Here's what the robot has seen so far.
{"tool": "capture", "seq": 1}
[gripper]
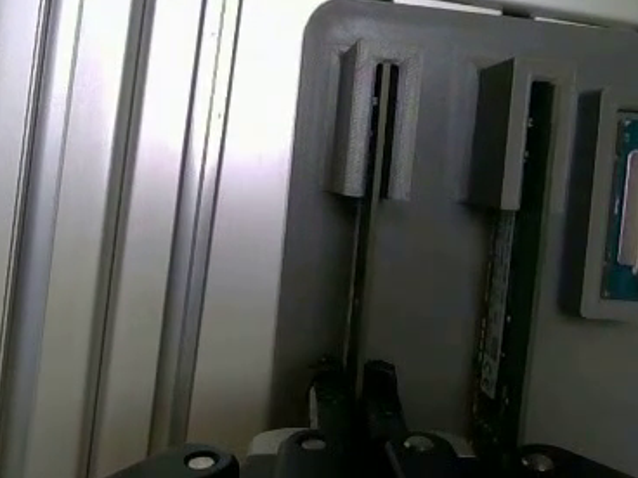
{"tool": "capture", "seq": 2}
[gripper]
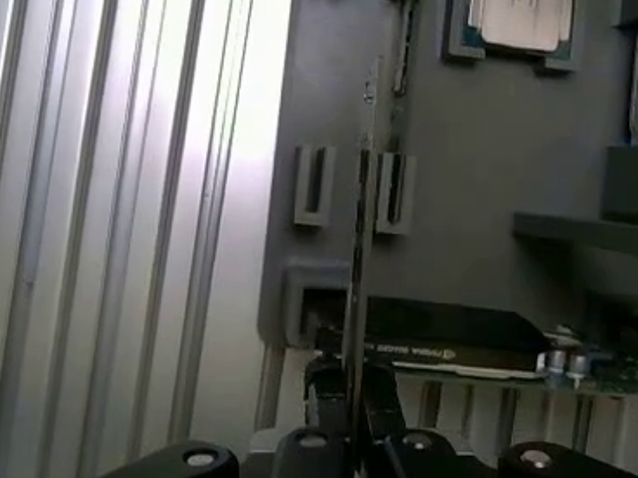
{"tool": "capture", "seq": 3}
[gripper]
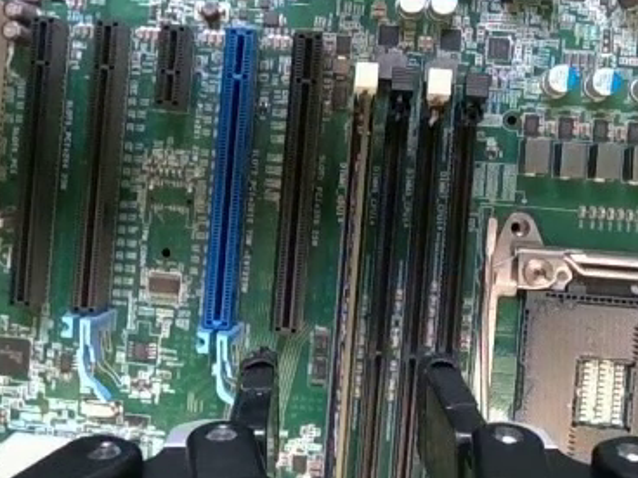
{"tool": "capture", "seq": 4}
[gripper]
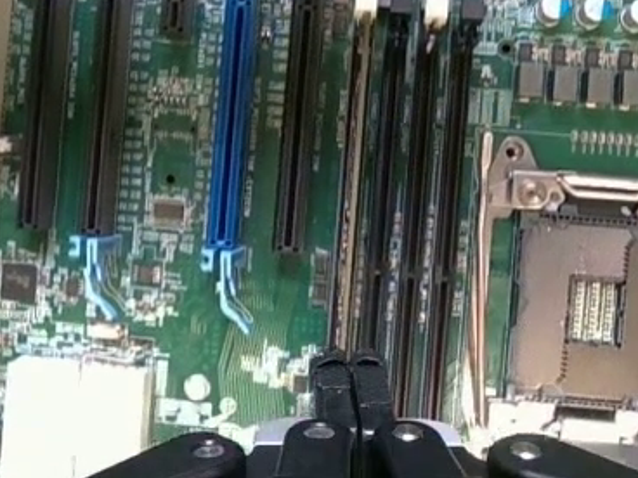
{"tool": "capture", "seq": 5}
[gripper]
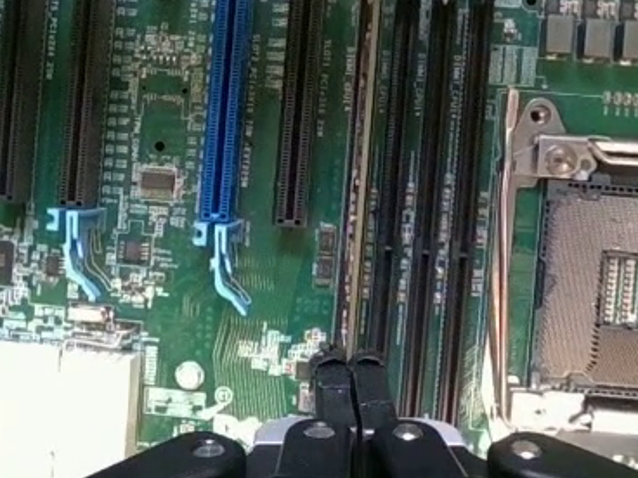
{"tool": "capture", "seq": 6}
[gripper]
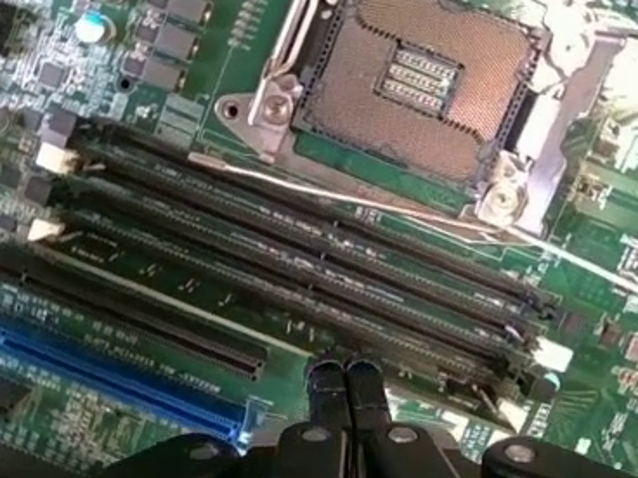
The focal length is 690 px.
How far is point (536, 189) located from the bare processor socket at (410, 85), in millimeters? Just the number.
46
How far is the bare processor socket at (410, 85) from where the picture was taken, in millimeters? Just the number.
195
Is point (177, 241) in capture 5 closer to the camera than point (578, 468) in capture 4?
no
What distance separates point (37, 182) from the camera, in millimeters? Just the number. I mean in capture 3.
207
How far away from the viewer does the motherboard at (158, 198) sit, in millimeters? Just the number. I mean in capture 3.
212
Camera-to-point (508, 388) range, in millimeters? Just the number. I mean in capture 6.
201
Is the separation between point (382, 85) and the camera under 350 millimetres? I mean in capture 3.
yes
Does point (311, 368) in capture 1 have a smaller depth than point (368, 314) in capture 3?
yes
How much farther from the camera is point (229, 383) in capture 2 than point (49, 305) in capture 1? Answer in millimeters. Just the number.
153
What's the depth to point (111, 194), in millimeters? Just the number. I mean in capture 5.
197
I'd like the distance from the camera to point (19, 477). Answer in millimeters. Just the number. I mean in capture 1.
176
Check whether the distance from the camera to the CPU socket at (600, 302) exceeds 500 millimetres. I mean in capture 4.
no
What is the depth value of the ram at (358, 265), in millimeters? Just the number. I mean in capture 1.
166
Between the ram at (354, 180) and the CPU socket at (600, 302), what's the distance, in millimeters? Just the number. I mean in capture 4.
84
